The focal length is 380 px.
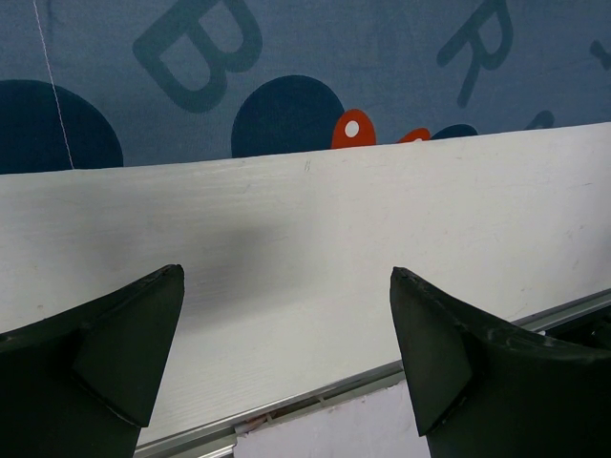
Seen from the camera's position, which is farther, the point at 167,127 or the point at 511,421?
the point at 167,127

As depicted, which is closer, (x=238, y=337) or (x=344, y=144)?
(x=344, y=144)

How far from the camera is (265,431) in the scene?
1.060 feet

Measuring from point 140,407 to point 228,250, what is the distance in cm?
13.0

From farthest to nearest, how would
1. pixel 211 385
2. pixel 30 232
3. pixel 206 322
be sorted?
pixel 211 385 → pixel 206 322 → pixel 30 232

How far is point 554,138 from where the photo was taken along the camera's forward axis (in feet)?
1.01

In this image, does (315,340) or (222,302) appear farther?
(315,340)

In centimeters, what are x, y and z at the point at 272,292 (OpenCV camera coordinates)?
(-1.8, 4.2, 26.4)

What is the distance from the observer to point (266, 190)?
0.747 ft

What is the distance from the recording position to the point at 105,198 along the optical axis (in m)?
0.19

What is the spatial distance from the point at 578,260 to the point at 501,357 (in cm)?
44.1

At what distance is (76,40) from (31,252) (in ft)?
0.35

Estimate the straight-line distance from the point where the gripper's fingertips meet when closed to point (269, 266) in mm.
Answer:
105

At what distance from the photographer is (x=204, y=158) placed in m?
0.20

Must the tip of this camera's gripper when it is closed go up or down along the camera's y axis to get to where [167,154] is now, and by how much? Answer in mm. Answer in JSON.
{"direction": "up", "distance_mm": 58}

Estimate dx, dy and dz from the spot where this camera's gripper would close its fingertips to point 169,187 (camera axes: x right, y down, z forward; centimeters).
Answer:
(-6.5, -4.1, 5.4)

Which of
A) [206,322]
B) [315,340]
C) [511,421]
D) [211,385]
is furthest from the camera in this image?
[315,340]

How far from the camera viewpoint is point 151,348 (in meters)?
0.12

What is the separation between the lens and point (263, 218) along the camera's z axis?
0.23 m

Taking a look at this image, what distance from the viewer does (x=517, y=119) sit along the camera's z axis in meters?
0.28

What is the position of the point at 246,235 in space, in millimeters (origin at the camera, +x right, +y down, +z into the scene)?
(-32, 2, 236)

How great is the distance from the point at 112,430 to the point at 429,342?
0.286ft

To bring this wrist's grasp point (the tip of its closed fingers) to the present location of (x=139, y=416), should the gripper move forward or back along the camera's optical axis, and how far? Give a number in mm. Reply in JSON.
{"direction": "back", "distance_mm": 38}

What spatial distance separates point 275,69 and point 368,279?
0.560ft

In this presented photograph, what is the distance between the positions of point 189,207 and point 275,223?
0.06m

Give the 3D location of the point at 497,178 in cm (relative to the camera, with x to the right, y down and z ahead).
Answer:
(16.2, -4.4, 30.3)

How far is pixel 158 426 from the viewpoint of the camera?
0.28 m
